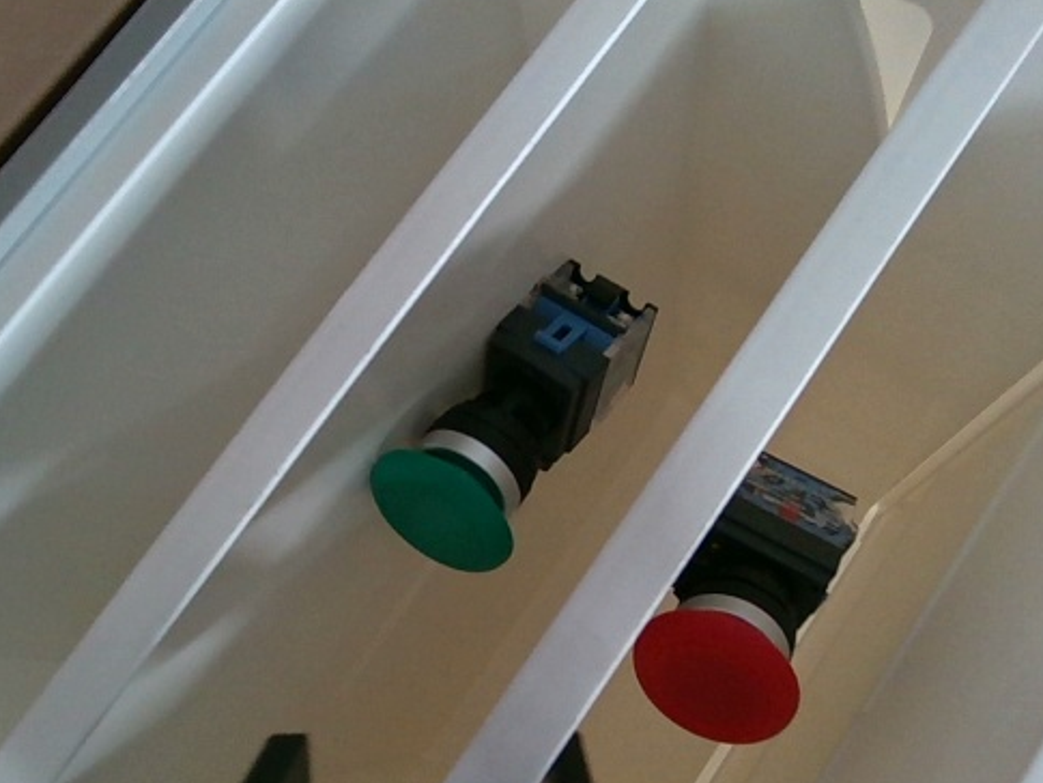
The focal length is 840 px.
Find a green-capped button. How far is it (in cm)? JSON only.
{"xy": [444, 508], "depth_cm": 19.2}
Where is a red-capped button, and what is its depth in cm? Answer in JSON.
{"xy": [717, 672], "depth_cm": 19.4}
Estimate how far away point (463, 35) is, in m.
0.227
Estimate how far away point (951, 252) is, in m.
0.229
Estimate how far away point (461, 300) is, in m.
0.176
